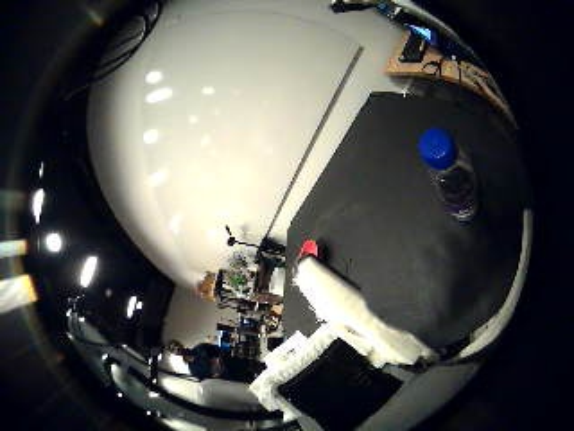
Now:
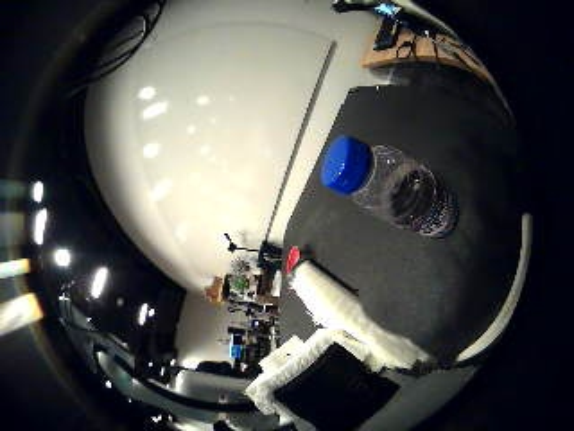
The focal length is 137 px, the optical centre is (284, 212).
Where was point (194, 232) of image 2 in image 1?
[191, 224]
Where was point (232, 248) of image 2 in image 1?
[231, 242]
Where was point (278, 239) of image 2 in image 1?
[280, 236]
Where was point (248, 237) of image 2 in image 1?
[248, 232]
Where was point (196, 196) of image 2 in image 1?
[198, 185]
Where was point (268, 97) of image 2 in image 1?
[290, 90]
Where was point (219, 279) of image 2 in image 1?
[212, 274]
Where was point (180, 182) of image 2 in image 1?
[182, 169]
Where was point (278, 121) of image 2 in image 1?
[298, 115]
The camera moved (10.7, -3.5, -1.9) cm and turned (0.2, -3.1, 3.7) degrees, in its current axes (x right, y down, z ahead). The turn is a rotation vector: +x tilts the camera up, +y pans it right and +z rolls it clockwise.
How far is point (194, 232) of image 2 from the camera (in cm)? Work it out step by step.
In image 1: (191, 224)
Lens distortion: too large to triangulate
Estimated depth ≈ 151.6 cm
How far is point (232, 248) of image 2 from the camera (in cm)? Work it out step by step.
In image 1: (231, 242)
Lens distortion: small
With the camera's turn undone = (231, 242) rotated by (-0.2, 3.1, -3.7) degrees = (241, 245)
Shift in x = 241 - 232 = 9 px, too small to triangulate
Estimated depth ≈ 142.7 cm
